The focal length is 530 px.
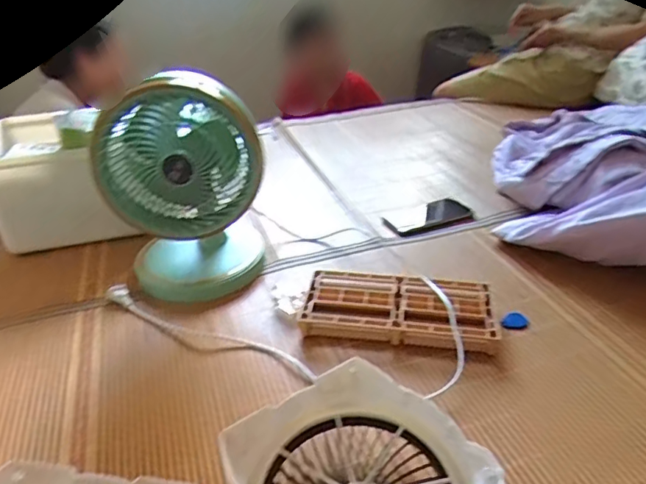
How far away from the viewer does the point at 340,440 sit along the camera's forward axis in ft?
1.963

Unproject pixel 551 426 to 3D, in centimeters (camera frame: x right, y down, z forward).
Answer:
(25.7, 20.8, 59.5)

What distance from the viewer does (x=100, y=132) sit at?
26.73 inches

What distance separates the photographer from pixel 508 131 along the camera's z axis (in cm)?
129.7

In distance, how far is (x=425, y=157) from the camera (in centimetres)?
130.0

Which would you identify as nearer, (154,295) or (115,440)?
(115,440)

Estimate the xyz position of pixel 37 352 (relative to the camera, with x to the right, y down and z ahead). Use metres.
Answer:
(-0.394, 0.153, 0.729)

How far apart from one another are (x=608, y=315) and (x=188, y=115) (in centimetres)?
69.5

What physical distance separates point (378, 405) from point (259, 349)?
8.49 inches

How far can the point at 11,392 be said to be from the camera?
67.0cm

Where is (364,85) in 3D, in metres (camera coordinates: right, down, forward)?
(0.140, -0.527, 1.783)

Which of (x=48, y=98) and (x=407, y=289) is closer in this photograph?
(x=407, y=289)

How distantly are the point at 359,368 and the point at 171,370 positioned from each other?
27.2 cm

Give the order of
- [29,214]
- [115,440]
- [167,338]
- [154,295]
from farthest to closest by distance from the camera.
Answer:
[29,214], [154,295], [167,338], [115,440]

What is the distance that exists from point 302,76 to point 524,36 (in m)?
0.870

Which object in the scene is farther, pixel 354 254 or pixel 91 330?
pixel 354 254

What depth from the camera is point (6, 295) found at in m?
0.849

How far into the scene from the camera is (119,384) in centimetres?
67.8

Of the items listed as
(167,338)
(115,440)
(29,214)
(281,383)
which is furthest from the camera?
(29,214)

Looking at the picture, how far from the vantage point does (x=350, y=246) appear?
893 millimetres

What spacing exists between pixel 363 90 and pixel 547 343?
1.266 meters

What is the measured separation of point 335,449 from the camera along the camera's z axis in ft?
1.941

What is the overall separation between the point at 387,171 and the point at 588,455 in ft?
2.433
